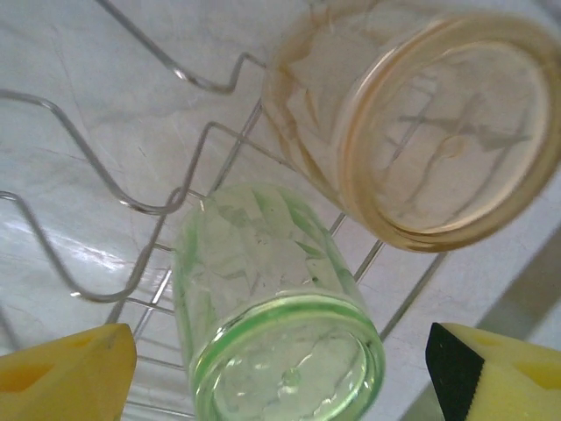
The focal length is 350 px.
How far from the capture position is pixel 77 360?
7.0 cm

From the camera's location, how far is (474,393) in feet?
0.238

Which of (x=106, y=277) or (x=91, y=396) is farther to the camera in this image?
(x=106, y=277)

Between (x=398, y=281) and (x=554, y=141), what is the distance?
0.156 metres

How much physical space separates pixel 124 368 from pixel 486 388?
0.084 metres

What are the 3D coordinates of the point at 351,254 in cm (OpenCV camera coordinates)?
(4.6, 2.6, 20.8)

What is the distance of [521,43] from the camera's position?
0.068 m

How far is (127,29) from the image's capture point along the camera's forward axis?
147 mm

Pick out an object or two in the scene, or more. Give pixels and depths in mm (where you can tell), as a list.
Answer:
- orange cup (421,132)
- light green cup (276,333): 89 mm

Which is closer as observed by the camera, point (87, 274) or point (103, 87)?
point (103, 87)

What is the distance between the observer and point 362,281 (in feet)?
0.710

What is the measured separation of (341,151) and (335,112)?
11 mm

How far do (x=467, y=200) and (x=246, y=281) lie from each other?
0.063m

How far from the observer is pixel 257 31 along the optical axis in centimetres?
15.7

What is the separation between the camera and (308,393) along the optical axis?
102 mm

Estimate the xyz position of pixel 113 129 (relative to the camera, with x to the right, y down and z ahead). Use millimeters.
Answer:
(-76, -39, 160)

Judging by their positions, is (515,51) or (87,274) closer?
(515,51)

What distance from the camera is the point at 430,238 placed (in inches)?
3.48
